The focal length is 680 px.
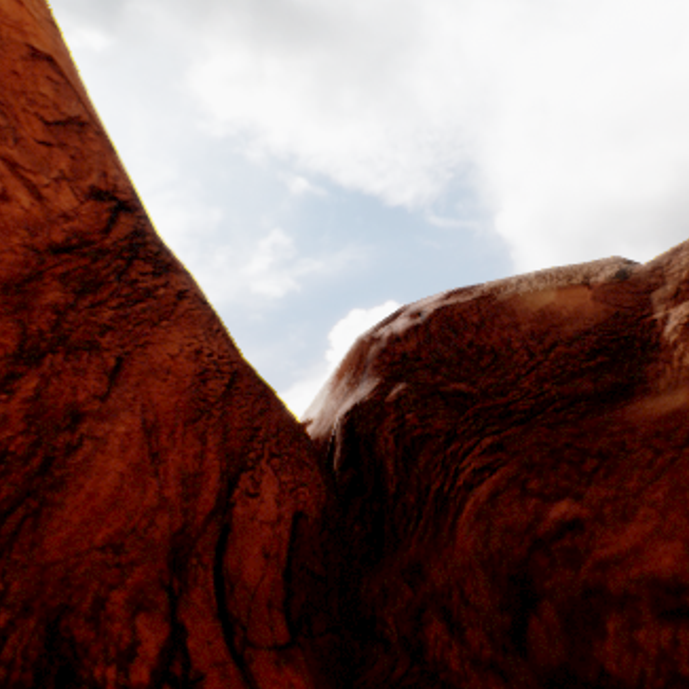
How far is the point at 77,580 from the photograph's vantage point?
22.1ft

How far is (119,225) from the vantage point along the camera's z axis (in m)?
9.97

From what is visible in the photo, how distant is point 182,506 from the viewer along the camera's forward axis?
855 cm

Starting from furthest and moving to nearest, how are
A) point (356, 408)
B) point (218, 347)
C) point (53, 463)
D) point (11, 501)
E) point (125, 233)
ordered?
point (356, 408), point (218, 347), point (125, 233), point (53, 463), point (11, 501)

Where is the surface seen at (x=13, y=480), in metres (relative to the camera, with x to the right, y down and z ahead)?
(-2.84, 1.20, 6.74)

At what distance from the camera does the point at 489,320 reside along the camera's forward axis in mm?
13010

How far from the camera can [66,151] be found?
9.47m

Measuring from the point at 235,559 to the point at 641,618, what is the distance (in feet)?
17.0

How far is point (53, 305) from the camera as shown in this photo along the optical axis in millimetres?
8495

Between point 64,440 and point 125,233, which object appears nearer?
point 64,440

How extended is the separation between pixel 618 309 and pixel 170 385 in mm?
7488

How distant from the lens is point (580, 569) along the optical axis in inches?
341

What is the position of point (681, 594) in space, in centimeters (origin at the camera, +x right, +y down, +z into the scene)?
(410, 305, 770)

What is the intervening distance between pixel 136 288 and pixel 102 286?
0.61 metres

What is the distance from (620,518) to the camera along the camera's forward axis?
28.3 feet

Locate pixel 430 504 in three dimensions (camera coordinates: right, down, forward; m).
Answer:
(1.48, 2.60, 11.08)

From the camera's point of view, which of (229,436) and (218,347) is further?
(218,347)

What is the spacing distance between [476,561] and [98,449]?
209 inches

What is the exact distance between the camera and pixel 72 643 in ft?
20.3

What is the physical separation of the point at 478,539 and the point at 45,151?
7.80 meters

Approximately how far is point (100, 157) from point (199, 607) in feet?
19.7

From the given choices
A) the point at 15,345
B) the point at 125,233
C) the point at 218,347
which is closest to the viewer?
the point at 15,345
